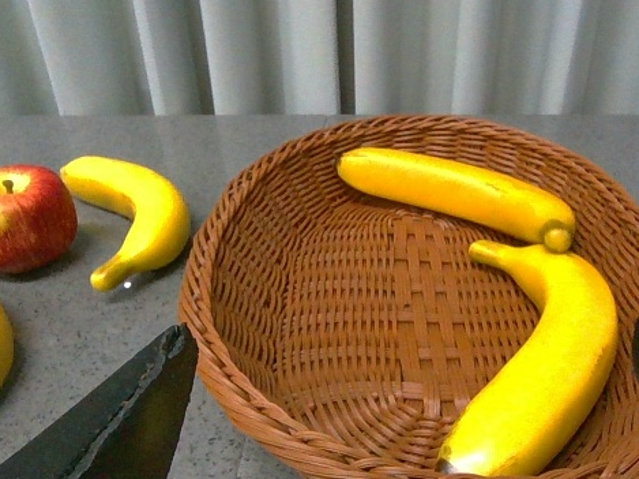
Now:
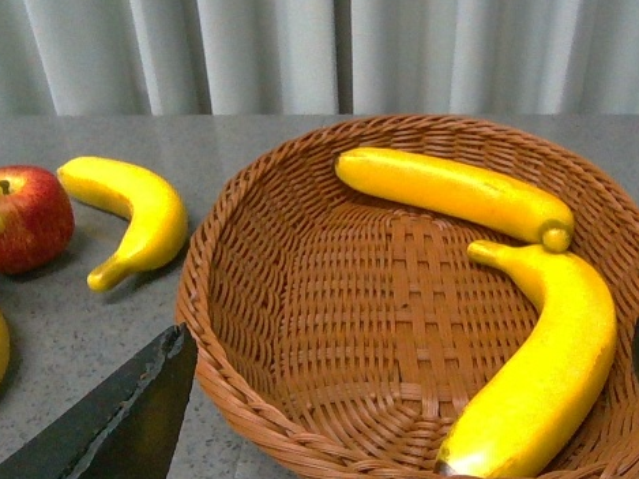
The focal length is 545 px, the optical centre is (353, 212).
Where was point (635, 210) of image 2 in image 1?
[637, 211]
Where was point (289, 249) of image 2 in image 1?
[291, 248]
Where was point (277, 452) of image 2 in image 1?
[279, 450]
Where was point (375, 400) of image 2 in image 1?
[377, 399]
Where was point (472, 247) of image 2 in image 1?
[473, 247]
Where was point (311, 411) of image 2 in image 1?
[313, 409]
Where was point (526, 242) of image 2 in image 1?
[528, 242]
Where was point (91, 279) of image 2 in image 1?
[95, 278]
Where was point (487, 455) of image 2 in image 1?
[488, 453]
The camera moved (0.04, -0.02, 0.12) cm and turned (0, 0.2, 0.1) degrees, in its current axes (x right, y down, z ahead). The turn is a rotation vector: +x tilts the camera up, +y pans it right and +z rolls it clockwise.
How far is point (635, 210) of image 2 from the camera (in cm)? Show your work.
Same point in image 1: (637, 211)
Lens distortion: small
With the camera's turn undone = (637, 211) rotated by (0, -0.2, -0.1) degrees = (635, 211)
Disparity in y = 211 − 210 = 1 px, too small to triangulate
Estimated depth ≈ 32.2 cm
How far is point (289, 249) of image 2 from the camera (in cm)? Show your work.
Same point in image 1: (291, 248)
Lens distortion: small
With the camera's turn undone = (291, 248) rotated by (0, -0.2, -0.1) degrees = (289, 248)
Disparity in y = 248 − 249 = -1 px, too small to triangulate
Estimated depth ≈ 38.0 cm
